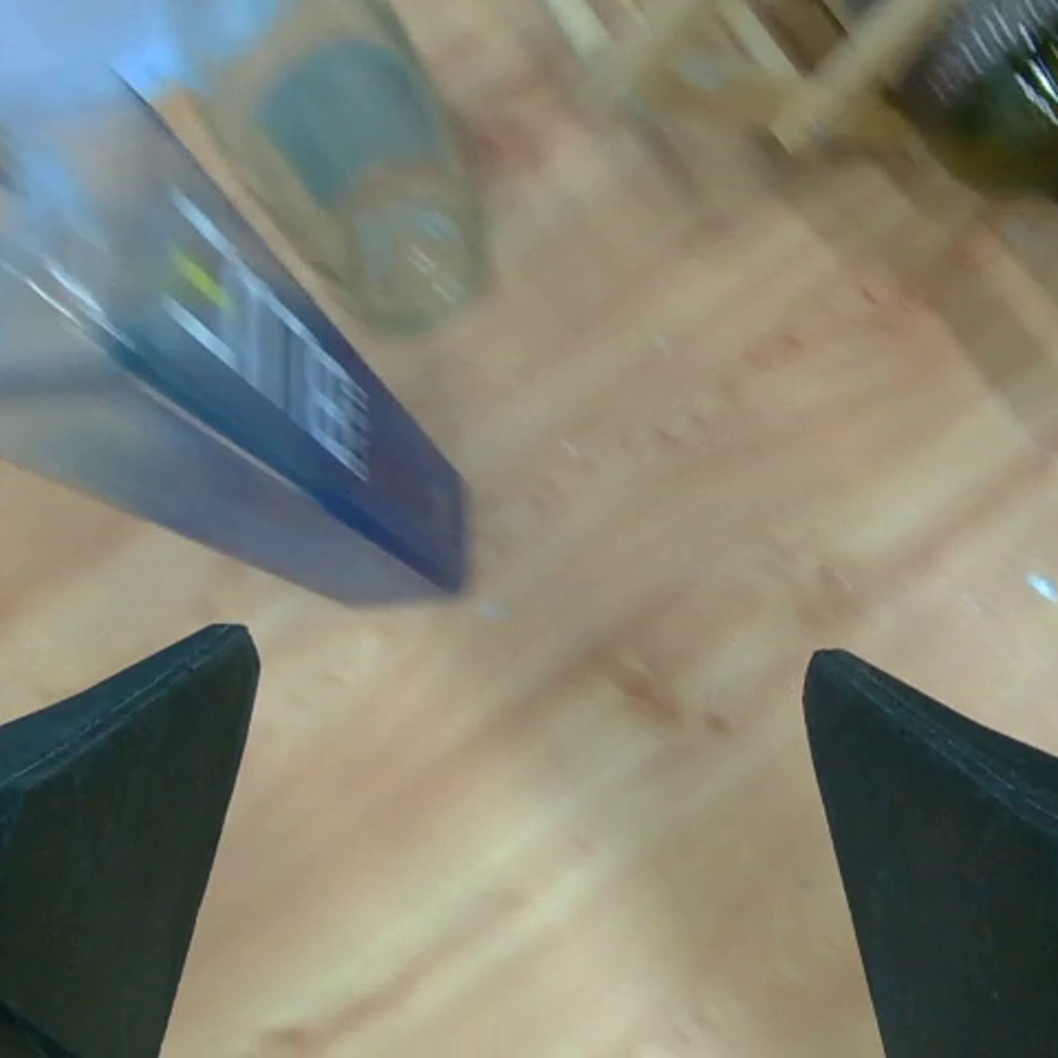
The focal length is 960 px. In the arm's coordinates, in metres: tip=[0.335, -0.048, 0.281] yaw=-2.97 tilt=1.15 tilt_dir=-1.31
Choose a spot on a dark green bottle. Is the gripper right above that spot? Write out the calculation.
Dark green bottle: at (1023, 89)
Going straight down, the gripper lands at: (653, 747)
Offset right in the picture: about 0.141 m
Offset up in the picture: about 0.221 m
Picture right, in the arm's axes = (cos(yaw), sin(yaw)) = (cos(-2.97), sin(-2.97)) = (-0.985, -0.171)
Picture up, in the arm's axes = (-sin(yaw), cos(yaw)) = (0.171, -0.985)
Move = offset right * picture right + offset up * picture up = 0.141 * (-0.985, -0.171) + 0.221 * (0.171, -0.985) = (-0.101, -0.242) m
Goal = tip + move = (0.335, -0.048) + (-0.101, -0.242) = (0.234, -0.290) m
Length of the move = sqrt((-0.101)^2 + (-0.242)^2) = 0.262 m
Lined up (within 0.02 m)? 0.262 >= 0.02, so no
